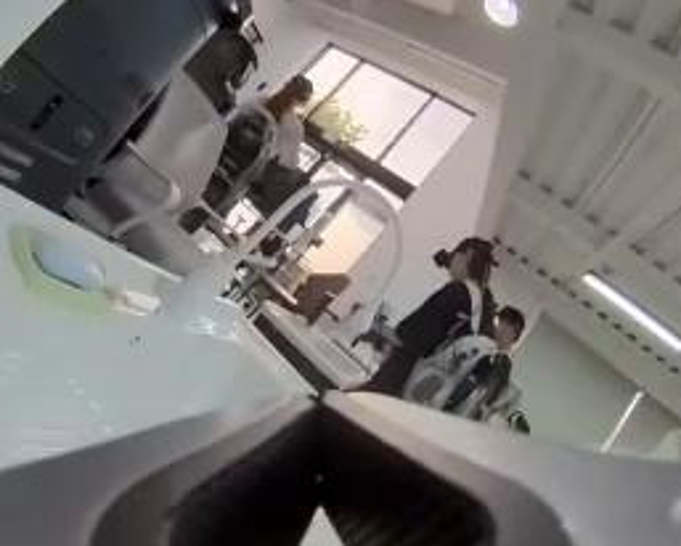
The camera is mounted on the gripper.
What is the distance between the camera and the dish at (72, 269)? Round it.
36 centimeters
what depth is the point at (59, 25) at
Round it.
47 centimeters
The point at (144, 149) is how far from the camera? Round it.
110 centimeters
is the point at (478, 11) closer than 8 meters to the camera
yep
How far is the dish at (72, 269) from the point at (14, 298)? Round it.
7 centimeters
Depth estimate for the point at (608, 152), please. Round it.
247 centimeters
